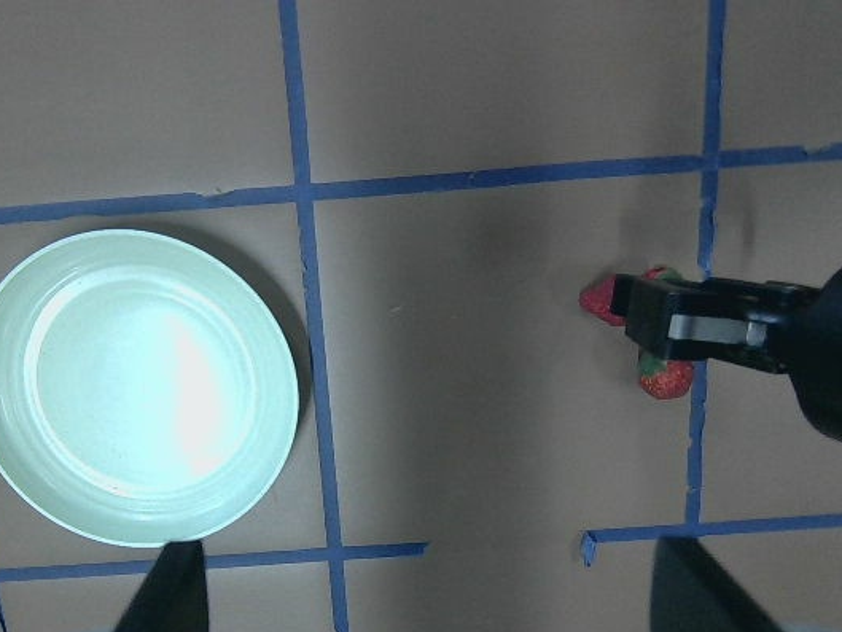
After spinning the image a full circle, would the strawberry near (667, 381) lie left or right of centre?
Right.
Which edge of the photo, left or right, is the pale mint plate near (132, 381) nearer to?
Left.
